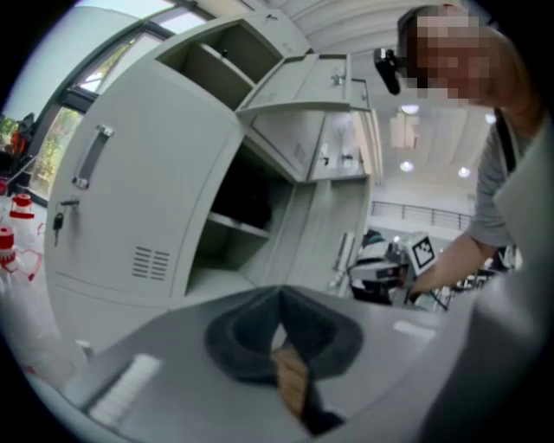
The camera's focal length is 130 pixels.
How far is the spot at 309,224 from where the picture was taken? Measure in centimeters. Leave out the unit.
41.6
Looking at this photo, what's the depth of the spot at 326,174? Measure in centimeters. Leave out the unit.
59.3
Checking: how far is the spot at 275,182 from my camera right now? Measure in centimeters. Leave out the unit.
55.7
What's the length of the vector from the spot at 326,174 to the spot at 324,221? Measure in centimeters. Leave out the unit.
31.7
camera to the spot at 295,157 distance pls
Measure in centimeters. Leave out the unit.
43.0
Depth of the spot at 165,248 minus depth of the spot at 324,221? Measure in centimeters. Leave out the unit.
-19.6
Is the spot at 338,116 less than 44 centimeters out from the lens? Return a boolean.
False
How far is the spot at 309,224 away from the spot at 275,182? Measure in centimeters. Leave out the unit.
25.8
